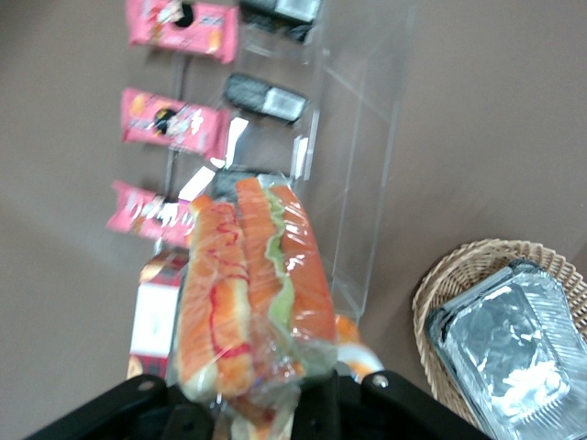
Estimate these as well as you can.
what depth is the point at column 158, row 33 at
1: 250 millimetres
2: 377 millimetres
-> 2: 377 millimetres
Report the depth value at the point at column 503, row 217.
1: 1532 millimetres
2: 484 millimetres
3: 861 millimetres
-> 2: 484 millimetres
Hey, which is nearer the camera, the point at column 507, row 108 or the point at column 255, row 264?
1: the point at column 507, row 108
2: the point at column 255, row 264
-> 2: the point at column 255, row 264
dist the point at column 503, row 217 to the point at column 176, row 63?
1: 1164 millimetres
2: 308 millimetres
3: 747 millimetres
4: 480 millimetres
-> 4: 480 millimetres
